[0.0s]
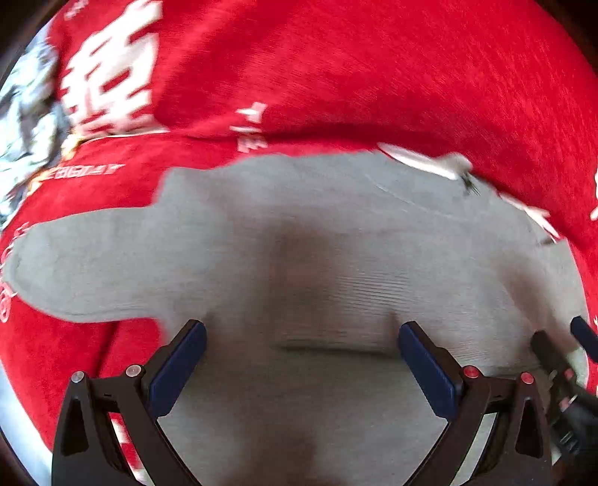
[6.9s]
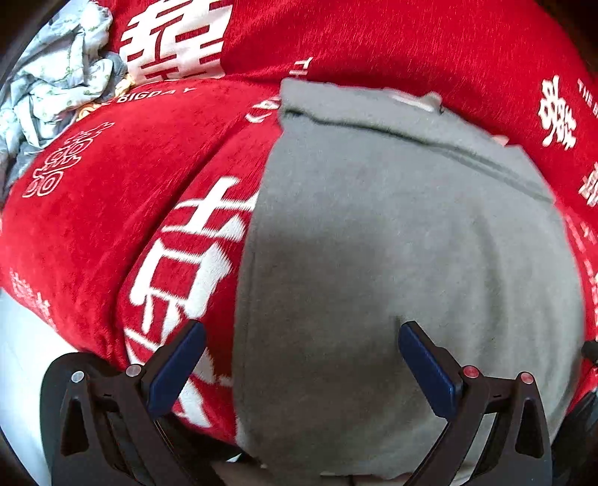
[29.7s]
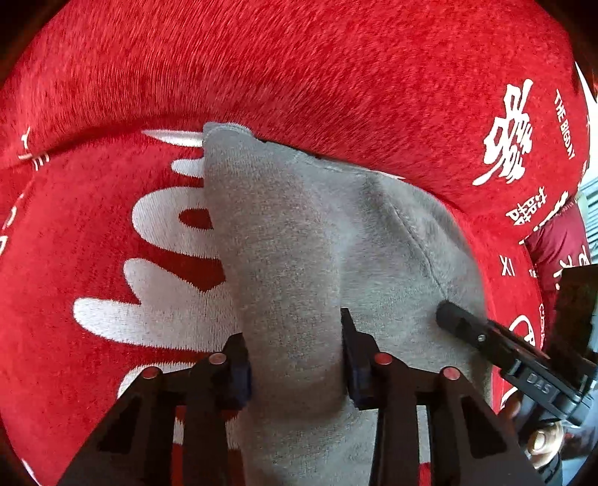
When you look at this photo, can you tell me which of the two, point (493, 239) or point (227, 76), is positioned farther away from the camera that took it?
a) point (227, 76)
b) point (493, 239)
b
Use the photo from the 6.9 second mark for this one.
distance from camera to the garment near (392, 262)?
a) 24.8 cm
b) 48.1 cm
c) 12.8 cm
c
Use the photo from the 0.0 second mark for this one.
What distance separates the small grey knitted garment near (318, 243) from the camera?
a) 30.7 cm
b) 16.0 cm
b
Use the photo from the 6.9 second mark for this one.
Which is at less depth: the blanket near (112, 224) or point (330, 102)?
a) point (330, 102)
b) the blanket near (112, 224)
b
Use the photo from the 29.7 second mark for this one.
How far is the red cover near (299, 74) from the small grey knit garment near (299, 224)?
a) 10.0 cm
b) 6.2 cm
a
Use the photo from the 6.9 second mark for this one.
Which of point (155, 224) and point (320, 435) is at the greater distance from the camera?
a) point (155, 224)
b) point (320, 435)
a
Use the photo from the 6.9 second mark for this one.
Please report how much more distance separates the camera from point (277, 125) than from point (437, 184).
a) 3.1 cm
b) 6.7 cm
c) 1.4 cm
b
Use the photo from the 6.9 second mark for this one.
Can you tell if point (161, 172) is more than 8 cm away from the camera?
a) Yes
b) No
a
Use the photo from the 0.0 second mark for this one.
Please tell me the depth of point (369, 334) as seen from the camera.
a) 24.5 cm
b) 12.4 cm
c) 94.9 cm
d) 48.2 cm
b
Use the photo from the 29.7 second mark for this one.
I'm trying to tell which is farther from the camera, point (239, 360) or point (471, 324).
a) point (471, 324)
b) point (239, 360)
a
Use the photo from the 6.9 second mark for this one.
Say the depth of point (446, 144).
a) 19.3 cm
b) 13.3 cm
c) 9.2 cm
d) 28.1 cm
a
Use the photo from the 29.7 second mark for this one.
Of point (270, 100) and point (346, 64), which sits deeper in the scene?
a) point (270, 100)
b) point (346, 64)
a
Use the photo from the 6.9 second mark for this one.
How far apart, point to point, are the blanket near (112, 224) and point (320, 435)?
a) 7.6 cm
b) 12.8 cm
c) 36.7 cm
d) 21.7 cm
d
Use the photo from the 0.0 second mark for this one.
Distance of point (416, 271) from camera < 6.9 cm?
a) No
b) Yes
a
